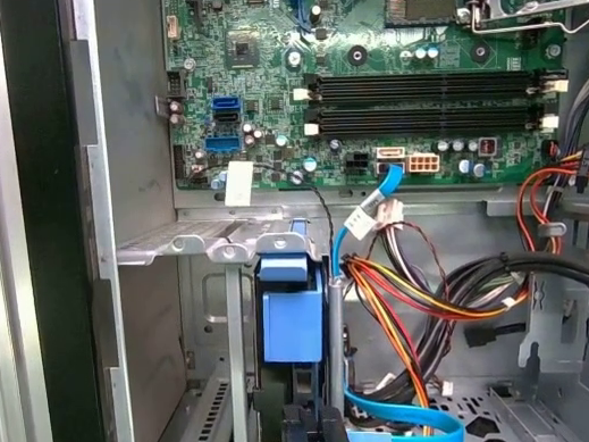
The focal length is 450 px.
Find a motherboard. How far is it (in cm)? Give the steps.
Location: (322, 78)
Opposite edges: (168, 82), (564, 76)
Size in pixels = sqrt((564 - 168)^2 + (82 - 76)^2) = 396 px
Physical size: about 23.7 cm
Depth = focal length * physical size / size in pixels = 450 * 23.7 / 396 = 26.9 cm
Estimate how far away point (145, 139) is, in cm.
25.4
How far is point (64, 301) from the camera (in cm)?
14.9
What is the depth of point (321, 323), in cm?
16.4
